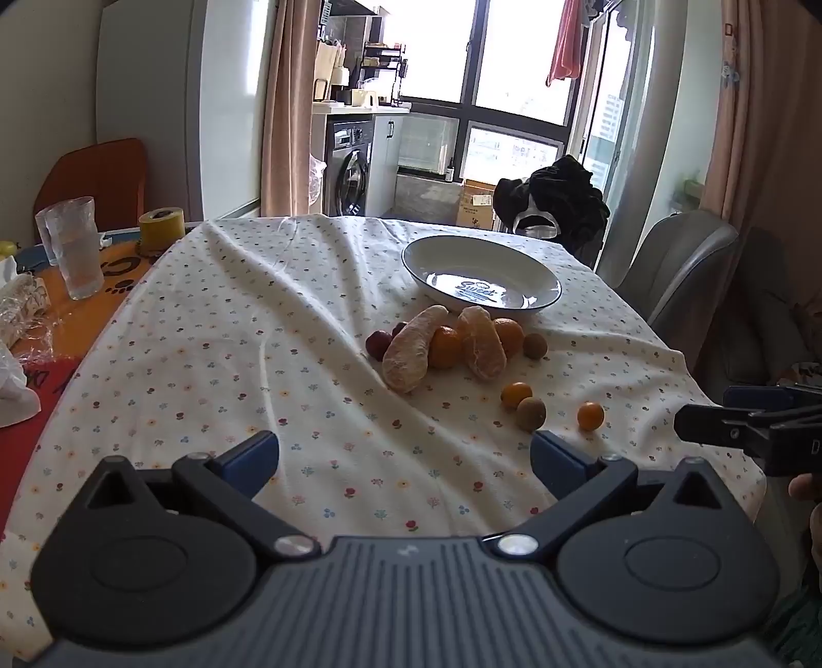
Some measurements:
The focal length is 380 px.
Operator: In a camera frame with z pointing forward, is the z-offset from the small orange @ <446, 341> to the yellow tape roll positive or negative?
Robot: Positive
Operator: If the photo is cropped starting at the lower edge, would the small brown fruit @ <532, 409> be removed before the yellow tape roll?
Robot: Yes
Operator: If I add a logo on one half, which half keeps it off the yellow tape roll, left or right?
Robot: Right
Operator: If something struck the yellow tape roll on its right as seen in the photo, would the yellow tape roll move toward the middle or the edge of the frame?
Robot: The edge
